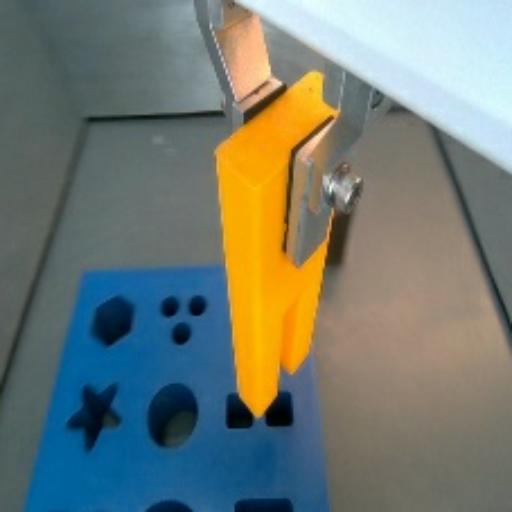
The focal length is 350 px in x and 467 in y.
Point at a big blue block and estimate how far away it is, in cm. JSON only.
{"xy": [145, 350], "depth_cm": 32.1}
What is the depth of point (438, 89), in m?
0.06
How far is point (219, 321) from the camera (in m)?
0.33
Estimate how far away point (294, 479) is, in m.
0.27
